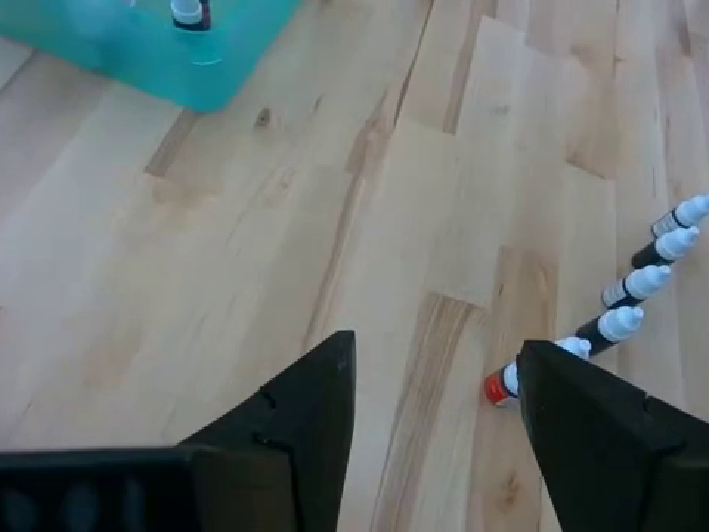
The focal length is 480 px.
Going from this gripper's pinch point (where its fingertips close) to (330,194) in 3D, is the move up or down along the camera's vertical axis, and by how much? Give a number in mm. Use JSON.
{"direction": "up", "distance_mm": 65}

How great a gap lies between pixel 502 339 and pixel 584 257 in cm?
9.2

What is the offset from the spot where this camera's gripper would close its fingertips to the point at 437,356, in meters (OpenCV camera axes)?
(0.027, 0.031, 0.155)

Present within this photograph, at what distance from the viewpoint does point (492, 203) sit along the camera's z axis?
0.320 meters

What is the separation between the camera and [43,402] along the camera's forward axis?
22.5cm

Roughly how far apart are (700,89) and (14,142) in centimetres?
54.8

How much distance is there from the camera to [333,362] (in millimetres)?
88

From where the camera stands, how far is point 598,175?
350 mm

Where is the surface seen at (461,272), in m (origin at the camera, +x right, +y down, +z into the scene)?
(0.066, 0.004, 0.290)

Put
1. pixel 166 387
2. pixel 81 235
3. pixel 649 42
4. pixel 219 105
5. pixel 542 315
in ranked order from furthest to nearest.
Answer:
pixel 649 42, pixel 219 105, pixel 542 315, pixel 81 235, pixel 166 387

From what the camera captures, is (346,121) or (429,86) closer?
(346,121)

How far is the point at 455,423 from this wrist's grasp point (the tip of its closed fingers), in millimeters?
157

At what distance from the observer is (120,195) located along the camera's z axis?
277 mm

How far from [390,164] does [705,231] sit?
0.251 meters

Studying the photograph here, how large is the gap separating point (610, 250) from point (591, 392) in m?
0.285

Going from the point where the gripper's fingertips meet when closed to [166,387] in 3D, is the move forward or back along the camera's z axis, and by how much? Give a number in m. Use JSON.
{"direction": "forward", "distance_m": 0.127}

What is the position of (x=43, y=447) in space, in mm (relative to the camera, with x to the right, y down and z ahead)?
(-133, 78, 216)

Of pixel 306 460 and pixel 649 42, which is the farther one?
pixel 649 42

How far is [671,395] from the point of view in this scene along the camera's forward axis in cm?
27.5

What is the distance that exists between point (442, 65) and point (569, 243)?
0.567 ft

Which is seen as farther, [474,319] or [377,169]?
[377,169]

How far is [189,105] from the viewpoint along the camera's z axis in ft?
1.013

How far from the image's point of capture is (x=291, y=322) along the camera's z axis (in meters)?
0.259

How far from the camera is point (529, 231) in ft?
1.030

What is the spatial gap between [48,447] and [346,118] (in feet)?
0.813

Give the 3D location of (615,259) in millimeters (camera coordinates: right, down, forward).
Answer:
(181, -5, 316)

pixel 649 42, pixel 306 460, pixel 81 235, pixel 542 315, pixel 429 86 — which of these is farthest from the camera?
pixel 649 42
